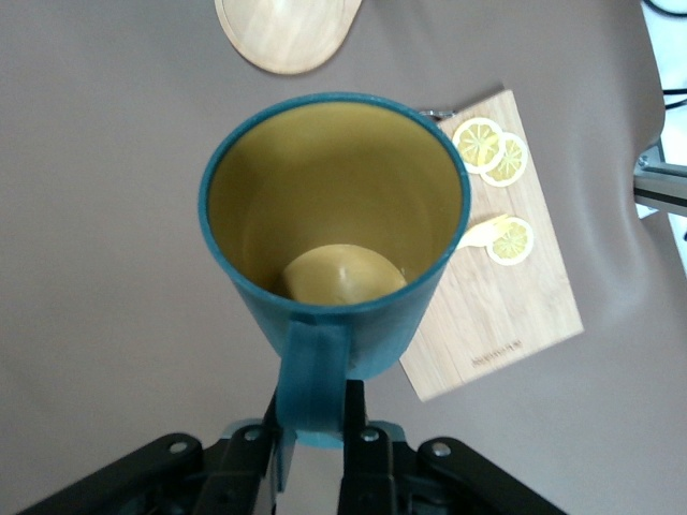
Input: What's the distance from my viewpoint to the point at (288, 164)? Report lengths in inches.
Output: 6
Input: Find the distance between the cup at (335, 230) and the camera. Report lengths in inches.
Output: 8
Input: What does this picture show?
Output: A black gripper holds a blue mug with a yellowish interior by its handle above a grayish-brown surface, with citrus slices on a wooden board nearby.
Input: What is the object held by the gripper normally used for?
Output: Holding drinks
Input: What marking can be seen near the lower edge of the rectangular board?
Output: A line of small, dark lettering is marked on it.
